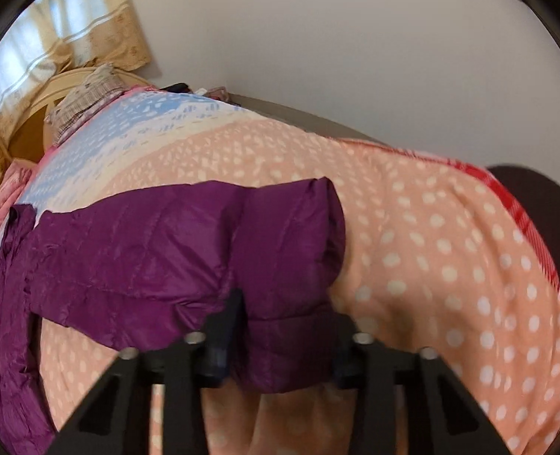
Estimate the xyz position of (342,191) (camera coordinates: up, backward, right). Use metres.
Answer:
(0.030, -0.179, 0.051)

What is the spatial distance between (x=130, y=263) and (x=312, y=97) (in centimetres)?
136.1

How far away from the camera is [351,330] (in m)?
0.082

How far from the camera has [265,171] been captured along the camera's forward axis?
20.7 centimetres

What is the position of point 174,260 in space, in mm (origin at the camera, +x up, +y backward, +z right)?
(-21, -135, -68)

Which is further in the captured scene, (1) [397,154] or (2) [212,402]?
(1) [397,154]

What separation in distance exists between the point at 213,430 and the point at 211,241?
11.3 cm

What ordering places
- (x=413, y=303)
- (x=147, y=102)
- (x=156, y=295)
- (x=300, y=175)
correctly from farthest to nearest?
(x=147, y=102)
(x=300, y=175)
(x=156, y=295)
(x=413, y=303)

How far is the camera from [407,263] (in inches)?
4.84

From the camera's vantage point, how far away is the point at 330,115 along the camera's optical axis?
121.1 centimetres

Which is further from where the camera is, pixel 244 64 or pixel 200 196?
pixel 244 64

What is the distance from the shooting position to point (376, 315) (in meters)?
0.112

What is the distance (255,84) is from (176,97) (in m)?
1.179

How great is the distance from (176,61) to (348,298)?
6.382ft

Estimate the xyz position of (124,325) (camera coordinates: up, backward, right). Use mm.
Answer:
(-67, -121, -109)

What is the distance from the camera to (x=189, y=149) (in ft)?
0.861

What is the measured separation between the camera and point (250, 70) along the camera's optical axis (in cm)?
131.7

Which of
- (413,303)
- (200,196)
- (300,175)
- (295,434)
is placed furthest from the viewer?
(300,175)

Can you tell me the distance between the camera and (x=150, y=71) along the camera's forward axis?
1.201 metres

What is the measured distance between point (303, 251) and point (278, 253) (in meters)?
0.013

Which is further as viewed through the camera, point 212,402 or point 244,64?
point 244,64

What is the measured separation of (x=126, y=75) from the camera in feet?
3.413

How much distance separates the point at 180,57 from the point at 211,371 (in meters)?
1.973
